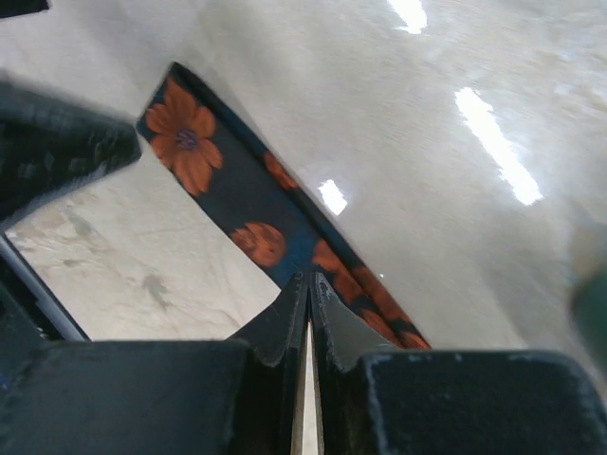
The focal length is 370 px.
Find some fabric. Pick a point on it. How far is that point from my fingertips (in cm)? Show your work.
Where the fingertips would meet: at (307, 278), depth ≈ 14.9 cm
Fabric: at (215, 156), depth ≈ 15.9 cm
Forward = object depth − fingertip depth = 15.9 − 14.9 = 1.0 cm
Right of the fingertips ≈ -3.9 cm
Down from the fingertips ≈ -5.0 cm
Straight-line distance = √(forward² + right² + down²) = √(1.0² + (-3.9)² + (-5.0)²) = 6.4 cm
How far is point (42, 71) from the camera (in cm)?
19.2
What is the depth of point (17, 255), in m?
0.240
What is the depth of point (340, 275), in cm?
16.9
